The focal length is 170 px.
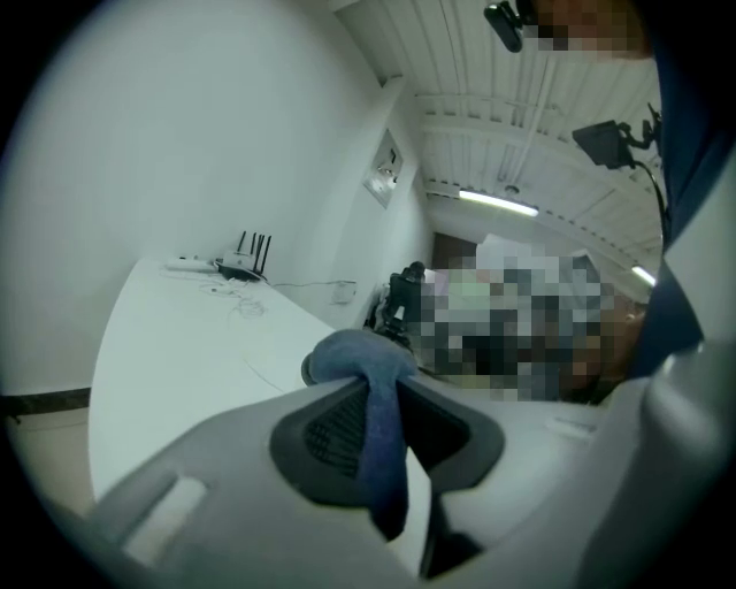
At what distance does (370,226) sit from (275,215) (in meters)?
0.820

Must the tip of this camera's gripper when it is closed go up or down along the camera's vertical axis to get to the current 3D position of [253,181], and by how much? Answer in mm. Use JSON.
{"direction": "up", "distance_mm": 660}

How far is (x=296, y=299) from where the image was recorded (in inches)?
42.99

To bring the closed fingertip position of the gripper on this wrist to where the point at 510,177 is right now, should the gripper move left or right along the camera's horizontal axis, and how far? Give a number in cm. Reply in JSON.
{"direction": "right", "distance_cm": 193.0}

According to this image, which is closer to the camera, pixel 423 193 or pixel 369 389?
pixel 369 389

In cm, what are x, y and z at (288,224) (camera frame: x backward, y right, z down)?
(-103.6, -57.6, -44.8)

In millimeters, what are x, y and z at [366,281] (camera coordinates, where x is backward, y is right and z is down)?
(-1799, -91, -116)

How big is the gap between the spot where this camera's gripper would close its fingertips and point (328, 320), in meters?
1.421

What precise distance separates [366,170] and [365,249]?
0.664 m

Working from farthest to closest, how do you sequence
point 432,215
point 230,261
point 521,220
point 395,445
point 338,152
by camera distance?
point 432,215, point 521,220, point 338,152, point 230,261, point 395,445

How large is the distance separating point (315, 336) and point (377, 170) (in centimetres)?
138.5

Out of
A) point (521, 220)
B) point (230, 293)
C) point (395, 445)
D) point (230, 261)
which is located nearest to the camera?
point (395, 445)

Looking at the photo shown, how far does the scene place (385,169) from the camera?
4.386 feet

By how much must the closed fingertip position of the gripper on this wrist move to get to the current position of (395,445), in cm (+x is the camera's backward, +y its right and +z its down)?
(2.3, 0.5, 4.3)

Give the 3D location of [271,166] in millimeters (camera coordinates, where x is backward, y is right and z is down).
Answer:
(-778, -591, -725)

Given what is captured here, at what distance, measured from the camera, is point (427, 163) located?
238.2 centimetres

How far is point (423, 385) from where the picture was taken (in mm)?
88

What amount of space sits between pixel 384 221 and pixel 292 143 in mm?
1073

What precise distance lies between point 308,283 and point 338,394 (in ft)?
4.027

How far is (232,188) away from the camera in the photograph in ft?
2.166

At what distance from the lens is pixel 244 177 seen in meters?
0.685

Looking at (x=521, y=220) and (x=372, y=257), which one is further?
(x=521, y=220)

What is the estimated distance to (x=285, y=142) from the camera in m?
0.764

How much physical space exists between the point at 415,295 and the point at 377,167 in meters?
1.329

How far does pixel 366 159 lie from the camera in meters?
1.122

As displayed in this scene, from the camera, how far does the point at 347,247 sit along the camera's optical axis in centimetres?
134.6

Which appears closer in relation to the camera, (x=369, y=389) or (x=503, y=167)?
(x=369, y=389)
